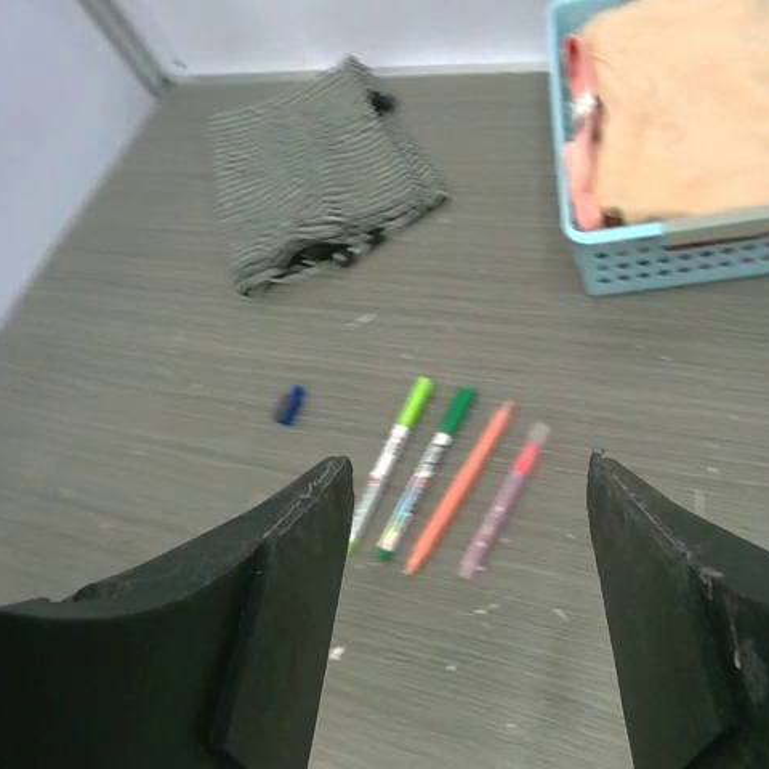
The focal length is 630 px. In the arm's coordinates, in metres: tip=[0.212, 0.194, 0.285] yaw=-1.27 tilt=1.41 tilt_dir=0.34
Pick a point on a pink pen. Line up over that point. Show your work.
Pink pen: at (473, 559)
Going straight down, the gripper lands at: (575, 647)
Gap right in the picture ≈ -0.062 m
Gap up in the picture ≈ 0.056 m
Picture right, in the arm's axes = (cos(yaw), sin(yaw)) = (cos(-1.27), sin(-1.27)) = (0.296, -0.955)
Picture up, in the arm's axes = (-sin(yaw), cos(yaw)) = (0.955, 0.296)
Move = gap right * picture right + gap up * picture up = -0.062 * (0.296, -0.955) + 0.056 * (0.955, 0.296) = (0.035, 0.076) m
Goal = tip + move = (0.212, 0.194) + (0.035, 0.076) = (0.247, 0.270) m
Length of the move = sqrt(0.035^2 + 0.076^2) = 0.084 m
Lined up before the move (within 0.02 m)? 0.084 >= 0.02, so no
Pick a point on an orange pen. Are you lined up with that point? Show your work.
Orange pen: at (487, 441)
Going straight down, the gripper lands at: (575, 647)
Gap right in the picture ≈ -0.051 m
Gap up in the picture ≈ 0.140 m
Picture right, in the arm's axes = (cos(yaw), sin(yaw)) = (cos(-1.27), sin(-1.27)) = (0.296, -0.955)
Picture up, in the arm's axes = (-sin(yaw), cos(yaw)) = (0.955, 0.296)
Move = gap right * picture right + gap up * picture up = -0.051 * (0.296, -0.955) + 0.140 * (0.955, 0.296) = (0.119, 0.090) m
Goal = tip + move = (0.212, 0.194) + (0.119, 0.090) = (0.331, 0.284) m
Length of the move = sqrt(0.119^2 + 0.090^2) = 0.149 m
Lined up (within 0.02 m)? 0.149 >= 0.02, so no
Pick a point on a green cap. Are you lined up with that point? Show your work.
Green cap: at (423, 388)
Going straight down, the gripper lands at: (575, 647)
Gap right in the picture ≈ -0.099 m
Gap up in the picture ≈ 0.189 m
Picture right, in the arm's axes = (cos(yaw), sin(yaw)) = (cos(-1.27), sin(-1.27)) = (0.296, -0.955)
Picture up, in the arm's axes = (-sin(yaw), cos(yaw)) = (0.955, 0.296)
Move = gap right * picture right + gap up * picture up = -0.099 * (0.296, -0.955) + 0.189 * (0.955, 0.296) = (0.151, 0.150) m
Goal = tip + move = (0.212, 0.194) + (0.151, 0.150) = (0.363, 0.344) m
Length of the move = sqrt(0.151^2 + 0.150^2) = 0.213 m
Lined up (within 0.02 m)? 0.213 >= 0.02, so no
